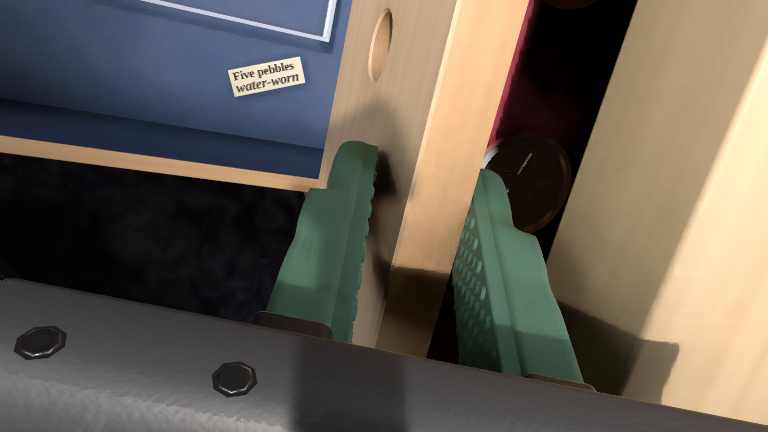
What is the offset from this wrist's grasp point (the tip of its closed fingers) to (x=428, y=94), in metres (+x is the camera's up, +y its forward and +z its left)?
(0.019, -0.030, -0.001)

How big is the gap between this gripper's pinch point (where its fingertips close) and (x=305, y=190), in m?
0.247

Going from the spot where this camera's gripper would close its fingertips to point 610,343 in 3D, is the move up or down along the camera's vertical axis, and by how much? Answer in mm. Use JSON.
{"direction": "down", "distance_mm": 36}

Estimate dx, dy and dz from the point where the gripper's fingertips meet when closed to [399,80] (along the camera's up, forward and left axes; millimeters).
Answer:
(28, -9, 5)

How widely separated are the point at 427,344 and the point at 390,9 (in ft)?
0.319

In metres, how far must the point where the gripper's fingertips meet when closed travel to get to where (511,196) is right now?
0.104

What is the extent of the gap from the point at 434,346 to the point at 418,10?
0.128 metres

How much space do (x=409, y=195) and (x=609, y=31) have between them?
158 mm

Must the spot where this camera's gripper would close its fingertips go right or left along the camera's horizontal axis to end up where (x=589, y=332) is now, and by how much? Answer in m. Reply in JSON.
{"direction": "right", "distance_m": 0.038}

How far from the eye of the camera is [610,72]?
0.239 meters

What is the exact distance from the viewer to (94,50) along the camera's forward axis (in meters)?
0.411

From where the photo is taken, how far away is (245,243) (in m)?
1.086

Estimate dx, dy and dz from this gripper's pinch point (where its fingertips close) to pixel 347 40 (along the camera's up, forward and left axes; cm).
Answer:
(6.0, 5.7, 2.3)

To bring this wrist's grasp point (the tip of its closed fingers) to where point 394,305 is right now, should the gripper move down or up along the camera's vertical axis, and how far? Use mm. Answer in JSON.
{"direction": "down", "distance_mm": 31}

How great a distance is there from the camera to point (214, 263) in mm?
1085

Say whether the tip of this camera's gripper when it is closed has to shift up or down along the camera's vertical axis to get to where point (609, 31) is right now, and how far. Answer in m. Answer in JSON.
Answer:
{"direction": "up", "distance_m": 0.071}

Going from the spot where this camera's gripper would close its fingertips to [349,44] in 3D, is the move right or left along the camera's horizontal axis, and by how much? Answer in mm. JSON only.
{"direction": "left", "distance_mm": 22}

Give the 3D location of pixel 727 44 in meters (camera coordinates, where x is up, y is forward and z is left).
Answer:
(0.031, 0.097, -0.062)

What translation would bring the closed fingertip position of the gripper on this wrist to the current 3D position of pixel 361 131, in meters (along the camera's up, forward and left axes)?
(0.019, 0.022, 0.016)

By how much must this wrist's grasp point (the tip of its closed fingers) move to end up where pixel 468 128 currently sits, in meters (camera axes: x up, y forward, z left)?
(0.012, -0.028, -0.011)
